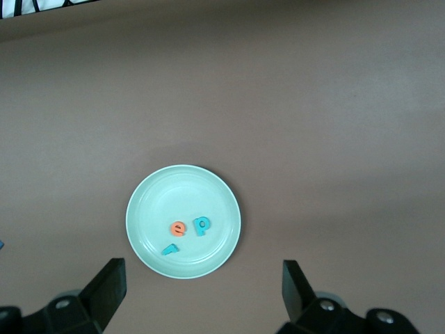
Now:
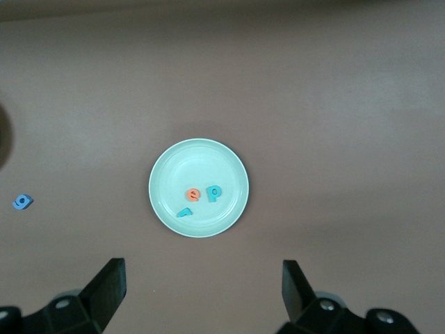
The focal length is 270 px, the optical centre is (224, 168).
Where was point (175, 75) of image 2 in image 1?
[149, 93]
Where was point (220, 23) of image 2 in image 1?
[196, 29]
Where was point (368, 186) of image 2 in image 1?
[386, 205]
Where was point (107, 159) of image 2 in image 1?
[80, 194]
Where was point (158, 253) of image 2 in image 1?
[144, 296]
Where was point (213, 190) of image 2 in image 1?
[201, 222]
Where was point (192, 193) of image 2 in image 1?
[177, 227]
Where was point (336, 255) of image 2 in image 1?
[352, 290]
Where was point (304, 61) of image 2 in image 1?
[296, 64]
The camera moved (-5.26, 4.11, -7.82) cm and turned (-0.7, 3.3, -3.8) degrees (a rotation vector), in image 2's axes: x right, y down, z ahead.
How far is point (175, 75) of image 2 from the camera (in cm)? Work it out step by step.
Match in image 1: (149, 93)
Lens distortion: small
With the camera's turn undone = (149, 93) rotated by (0.7, -3.3, 3.8) degrees = (137, 83)
Disparity in x = 137 - 175 = -38 px
Pixels from centre = 137 - 224 = -87 px
Depth = (focal length · move right - pixels from centre · move ahead) / disparity = (270 · (-5.26) - (-87) · (-7.82)) / (-38) = (-1420.2 - 680.34) / (-38) = -2100.54 / (-38) = 55.3 cm
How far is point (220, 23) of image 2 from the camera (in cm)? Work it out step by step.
Match in image 1: (196, 29)
Lens distortion: small
With the camera's turn undone = (196, 29) rotated by (0.7, -3.3, 3.8) degrees = (189, 22)
Disparity in x = 189 - 220 = -31 px
Pixels from centre = 189 - 224 = -35 px
Depth = (focal length · move right - pixels from centre · move ahead) / disparity = (270 · (-5.26) - (-35) · (-7.82)) / (-31) = (-1420.2 - 273.7) / (-31) = -1693.9 / (-31) = 54.6 cm
